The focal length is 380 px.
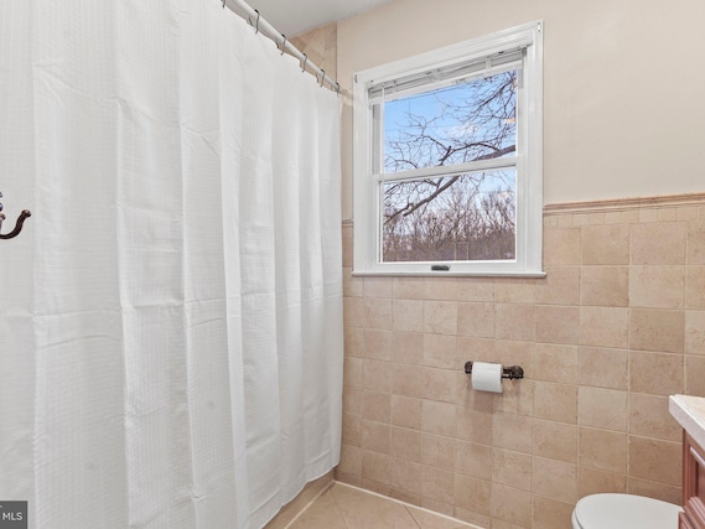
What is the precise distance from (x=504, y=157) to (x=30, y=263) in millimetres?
1740

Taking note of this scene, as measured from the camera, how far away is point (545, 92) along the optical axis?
63.5 inches

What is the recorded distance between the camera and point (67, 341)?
0.85 m

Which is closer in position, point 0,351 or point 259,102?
point 0,351

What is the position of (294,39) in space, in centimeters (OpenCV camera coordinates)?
(-34, -131, 220)

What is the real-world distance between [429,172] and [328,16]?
1014mm

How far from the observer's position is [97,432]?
2.99 feet

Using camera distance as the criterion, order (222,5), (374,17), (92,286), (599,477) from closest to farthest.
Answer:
(92,286), (222,5), (599,477), (374,17)

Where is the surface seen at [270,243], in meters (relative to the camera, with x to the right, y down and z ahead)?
(-0.32, -0.08, 1.47)

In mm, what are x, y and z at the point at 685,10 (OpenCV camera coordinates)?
(1186, -905, 1400)

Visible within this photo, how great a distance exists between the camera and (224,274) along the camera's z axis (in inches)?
48.8

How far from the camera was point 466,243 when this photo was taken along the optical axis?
1.84 m

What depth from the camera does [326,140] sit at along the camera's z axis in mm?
1896

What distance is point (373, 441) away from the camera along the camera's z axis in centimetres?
197

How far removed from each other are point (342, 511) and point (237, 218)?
4.90ft

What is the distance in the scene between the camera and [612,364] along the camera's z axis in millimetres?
1495

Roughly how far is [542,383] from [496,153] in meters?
1.03

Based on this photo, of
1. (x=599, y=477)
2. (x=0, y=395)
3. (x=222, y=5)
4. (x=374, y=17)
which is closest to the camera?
(x=0, y=395)

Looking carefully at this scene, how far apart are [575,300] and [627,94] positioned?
80 centimetres

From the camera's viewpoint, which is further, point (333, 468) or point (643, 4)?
point (333, 468)

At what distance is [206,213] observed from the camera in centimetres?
119

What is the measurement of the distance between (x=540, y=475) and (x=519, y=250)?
0.94m
